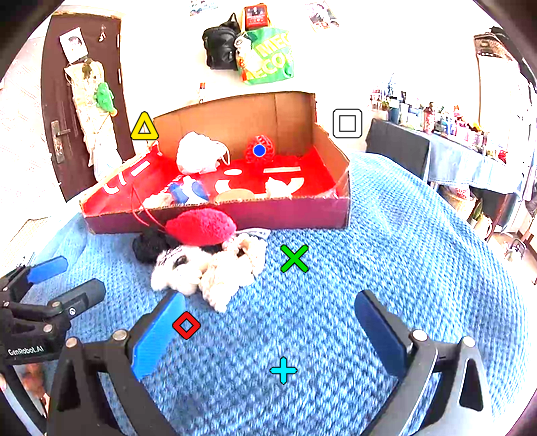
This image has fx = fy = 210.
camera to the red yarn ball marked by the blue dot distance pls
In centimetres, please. 33.4 cm
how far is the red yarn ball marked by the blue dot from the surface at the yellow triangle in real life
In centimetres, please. 27.3 cm
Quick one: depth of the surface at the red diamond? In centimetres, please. 12.9 cm
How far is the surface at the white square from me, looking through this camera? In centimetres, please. 119.6 cm
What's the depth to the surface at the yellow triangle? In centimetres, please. 34.5 cm
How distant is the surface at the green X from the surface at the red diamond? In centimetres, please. 10.5 cm
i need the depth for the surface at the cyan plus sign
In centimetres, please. 10.1 cm
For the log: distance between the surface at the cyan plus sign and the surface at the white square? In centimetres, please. 147.5 cm
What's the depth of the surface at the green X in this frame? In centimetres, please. 17.8 cm
